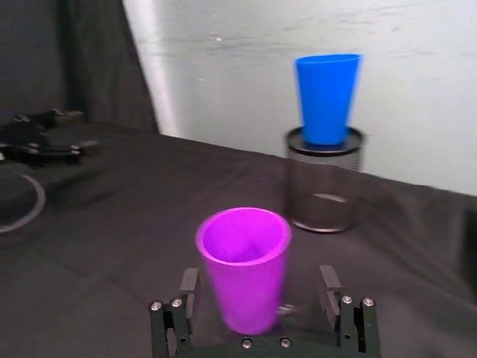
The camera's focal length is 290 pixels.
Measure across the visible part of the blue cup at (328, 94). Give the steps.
Physical span ≈ 9.5 cm
Opposite edges: (328, 54), (328, 144)
Apparent span = 144 − 54 = 90 px
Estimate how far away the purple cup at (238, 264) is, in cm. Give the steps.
Physical span ≈ 9.4 cm
Opposite edges: (228, 327), (248, 207)
Apparent span = √((248 − 228)² + (327 − 207)²) = 122 px
Depth = focal length × physical span / apparent span = 290 × 9.4 / 122 = 22.3 cm
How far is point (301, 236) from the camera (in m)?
0.324
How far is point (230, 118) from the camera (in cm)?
92.0
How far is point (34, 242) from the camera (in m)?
0.355
